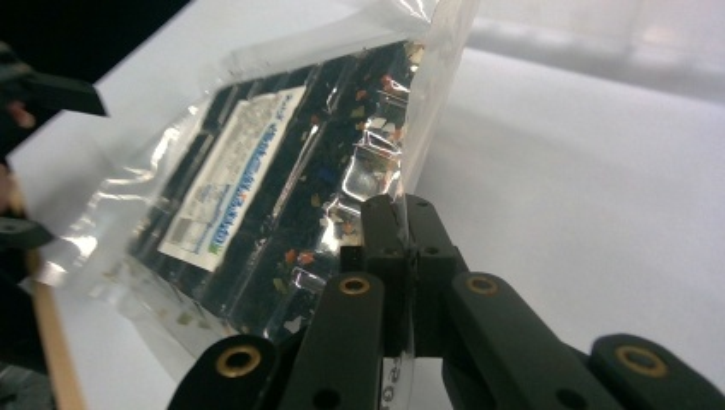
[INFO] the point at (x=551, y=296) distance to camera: 14.4 cm
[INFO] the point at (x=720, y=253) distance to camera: 13.1 cm
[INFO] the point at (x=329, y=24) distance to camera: 29.8 cm
